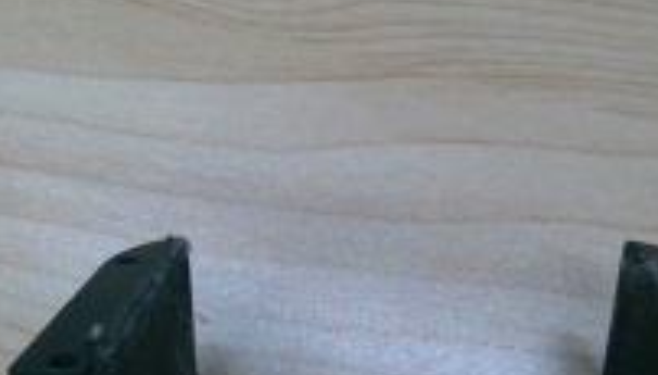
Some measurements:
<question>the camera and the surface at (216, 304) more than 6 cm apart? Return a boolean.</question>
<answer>True</answer>
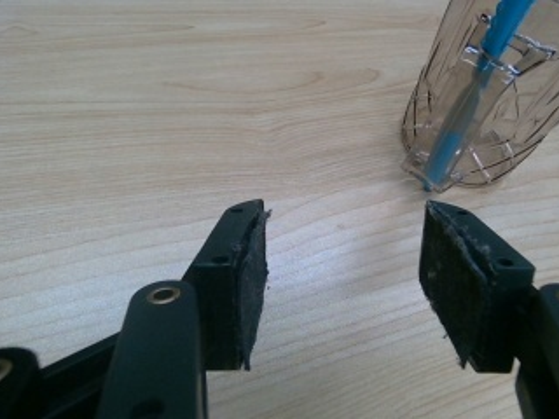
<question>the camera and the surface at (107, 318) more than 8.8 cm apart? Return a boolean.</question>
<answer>True</answer>
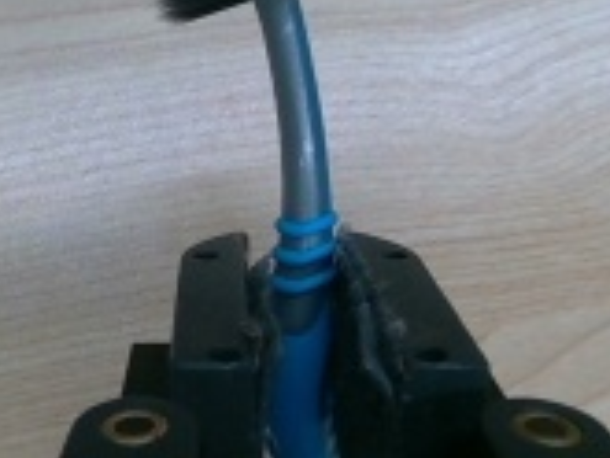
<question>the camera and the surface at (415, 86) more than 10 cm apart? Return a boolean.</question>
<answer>True</answer>
